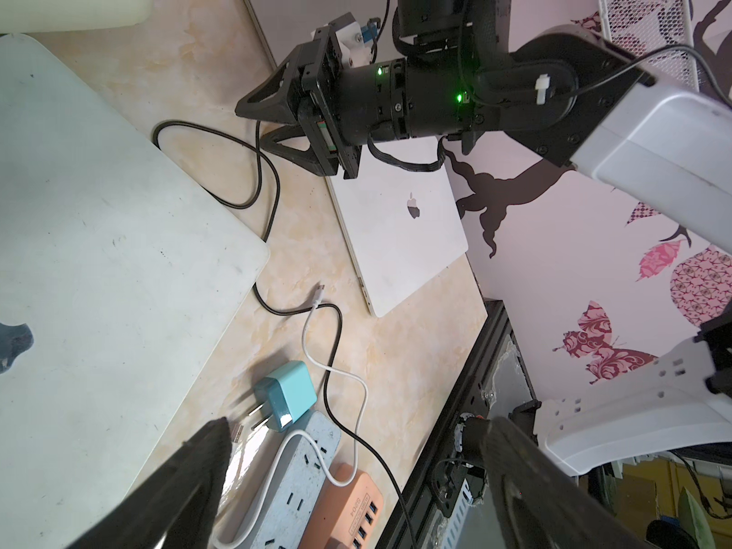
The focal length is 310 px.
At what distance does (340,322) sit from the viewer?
357 millimetres

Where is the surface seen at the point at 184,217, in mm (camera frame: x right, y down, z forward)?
(-145, -43, 236)

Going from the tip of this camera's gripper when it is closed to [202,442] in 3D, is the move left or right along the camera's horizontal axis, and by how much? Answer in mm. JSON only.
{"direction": "left", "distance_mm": 39}

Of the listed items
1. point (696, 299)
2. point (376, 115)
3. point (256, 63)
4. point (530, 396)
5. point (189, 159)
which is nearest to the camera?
point (376, 115)

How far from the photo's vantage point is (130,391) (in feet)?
0.65

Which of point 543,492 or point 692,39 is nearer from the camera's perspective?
point 543,492

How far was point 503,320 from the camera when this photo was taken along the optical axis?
0.71m

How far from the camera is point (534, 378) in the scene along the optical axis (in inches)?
30.39

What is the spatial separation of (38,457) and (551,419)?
0.46 meters

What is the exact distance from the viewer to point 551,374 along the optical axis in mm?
745

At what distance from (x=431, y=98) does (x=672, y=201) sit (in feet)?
0.53

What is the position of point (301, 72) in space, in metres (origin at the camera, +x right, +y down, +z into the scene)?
(-0.048, -0.139, 0.220)

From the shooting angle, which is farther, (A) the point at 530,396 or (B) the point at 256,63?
(A) the point at 530,396

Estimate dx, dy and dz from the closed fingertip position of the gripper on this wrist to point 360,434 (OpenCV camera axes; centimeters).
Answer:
(-0.3, 12.4, 26.2)

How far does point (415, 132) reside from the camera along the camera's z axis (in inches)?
9.19

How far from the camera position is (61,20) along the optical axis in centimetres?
18.7

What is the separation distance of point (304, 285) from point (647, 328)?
2.171 ft

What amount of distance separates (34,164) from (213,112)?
0.467 feet

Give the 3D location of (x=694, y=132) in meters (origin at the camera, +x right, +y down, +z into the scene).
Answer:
(0.180, -0.074, 0.176)

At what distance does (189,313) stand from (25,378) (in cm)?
9.0

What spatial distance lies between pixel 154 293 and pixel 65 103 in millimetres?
130

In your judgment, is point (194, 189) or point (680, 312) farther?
point (680, 312)

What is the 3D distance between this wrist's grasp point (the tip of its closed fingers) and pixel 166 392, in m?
0.18

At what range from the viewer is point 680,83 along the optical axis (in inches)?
6.90

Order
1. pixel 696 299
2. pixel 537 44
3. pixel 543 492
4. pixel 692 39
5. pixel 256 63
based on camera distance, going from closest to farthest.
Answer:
pixel 543 492, pixel 537 44, pixel 256 63, pixel 692 39, pixel 696 299

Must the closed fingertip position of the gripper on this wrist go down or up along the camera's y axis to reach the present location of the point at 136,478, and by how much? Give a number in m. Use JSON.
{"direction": "down", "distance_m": 0.081}

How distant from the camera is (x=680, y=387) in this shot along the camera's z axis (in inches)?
10.61
